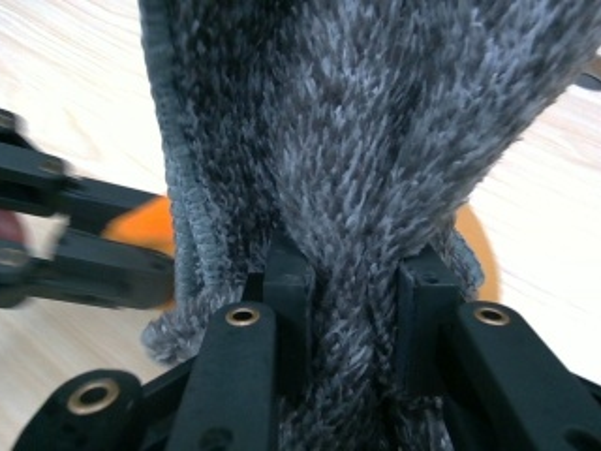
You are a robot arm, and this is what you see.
The range from the camera to the spot at pixel [553, 85] is 65 millimetres.
From the camera's viewpoint, the farther of the spot at pixel [94, 36] and the spot at pixel [521, 295] is the spot at pixel [94, 36].
The spot at pixel [156, 130] and the spot at pixel [297, 121] differ in depth, and the closer of them is the spot at pixel [297, 121].
In this image, the depth of the spot at pixel [538, 196] is roughly 254 millimetres.
The actual distance between the spot at pixel [521, 295] and the spot at pixel [553, 85] is close to 182 millimetres.
The distance from the camera to the spot at pixel [472, 331] comes out to 65 millimetres.
